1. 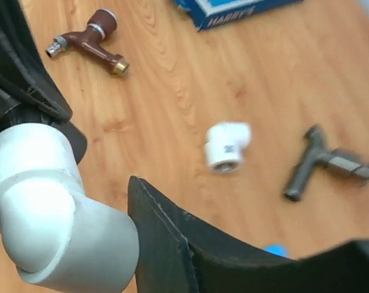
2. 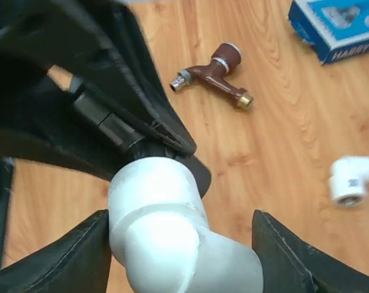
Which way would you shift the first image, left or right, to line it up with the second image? right
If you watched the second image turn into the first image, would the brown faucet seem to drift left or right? left
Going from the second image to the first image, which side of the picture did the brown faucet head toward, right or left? left
